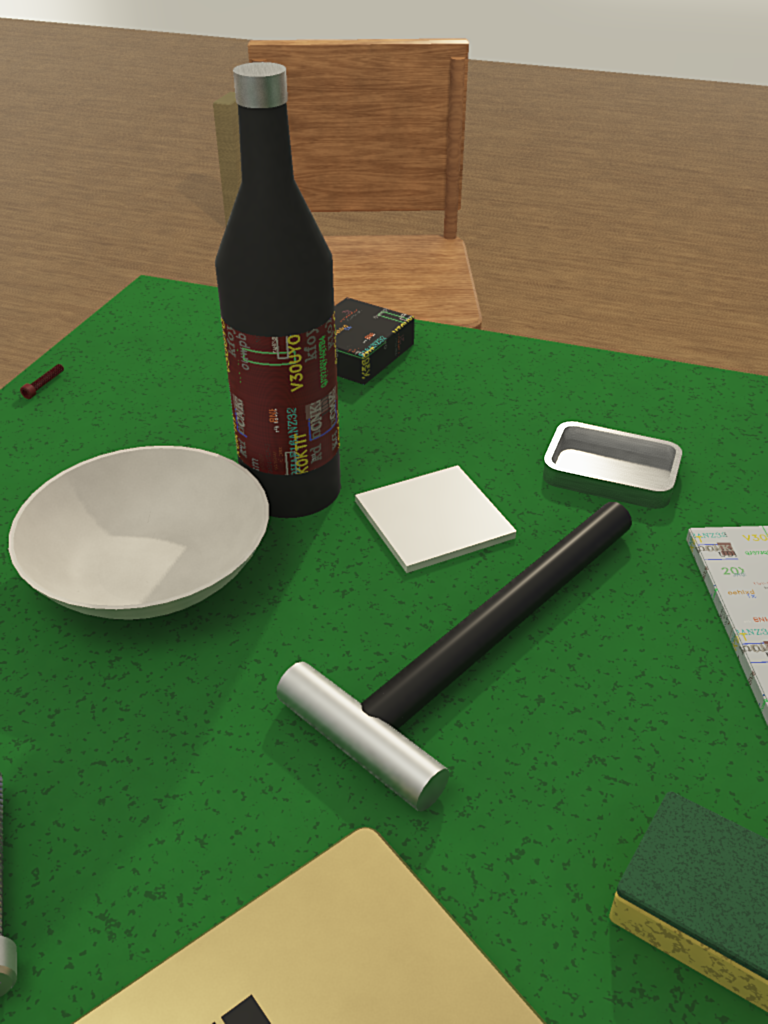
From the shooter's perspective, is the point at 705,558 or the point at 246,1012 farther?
the point at 705,558

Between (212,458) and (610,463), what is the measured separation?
1.012 feet

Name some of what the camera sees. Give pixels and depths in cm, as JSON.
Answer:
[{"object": "bottle", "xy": [278, 312], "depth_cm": 60.8}, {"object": "hammer", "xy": [439, 668], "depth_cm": 56.8}]

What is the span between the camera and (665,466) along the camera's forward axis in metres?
0.758

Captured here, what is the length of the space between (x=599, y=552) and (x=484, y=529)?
0.272ft

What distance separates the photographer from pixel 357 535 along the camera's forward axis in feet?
2.290

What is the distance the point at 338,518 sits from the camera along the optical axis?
71.3 cm

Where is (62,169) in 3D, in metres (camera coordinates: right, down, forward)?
(-1.228, -1.308, 3.696)

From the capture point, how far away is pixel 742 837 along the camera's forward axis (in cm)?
47.4

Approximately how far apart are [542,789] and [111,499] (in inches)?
14.46

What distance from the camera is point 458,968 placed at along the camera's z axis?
44.3cm

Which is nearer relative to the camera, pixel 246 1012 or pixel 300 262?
pixel 246 1012

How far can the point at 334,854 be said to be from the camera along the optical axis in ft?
1.599

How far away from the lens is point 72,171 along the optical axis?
3.679m

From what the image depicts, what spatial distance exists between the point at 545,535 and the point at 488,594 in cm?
7.7

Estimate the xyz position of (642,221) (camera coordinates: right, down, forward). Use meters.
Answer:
(0.883, -0.992, 3.306)

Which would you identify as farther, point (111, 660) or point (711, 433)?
point (711, 433)

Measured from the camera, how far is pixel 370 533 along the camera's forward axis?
0.700 meters
